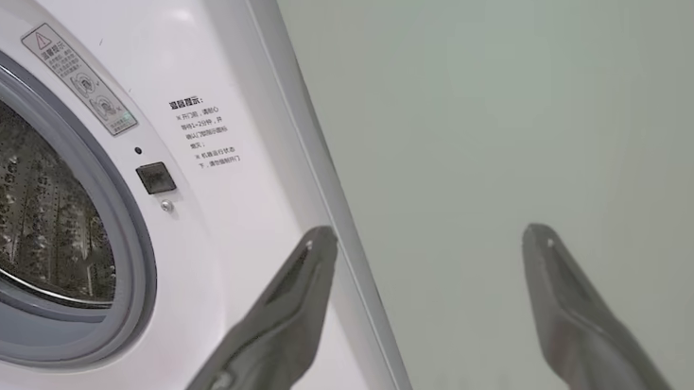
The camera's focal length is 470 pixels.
| camera-to-spot at <652, 178> distance | 28.4 cm |
| range to the spot at <13, 176> | 52.8 cm |
| point-to-point distance the spot at <652, 178>–the spot at <689, 317> | 13.6 cm |
| distance camera to the spot at <175, 180> | 37.1 cm |
| estimated 3D distance, the spot at <32, 91> to the spot at <13, 176> | 20.9 cm |
